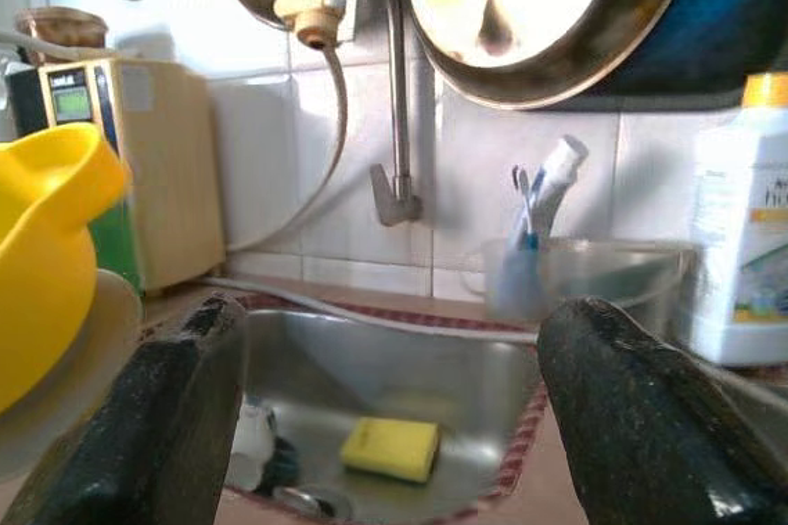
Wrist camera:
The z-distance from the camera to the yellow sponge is 60 centimeters.
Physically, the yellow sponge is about 9 centimeters in length.
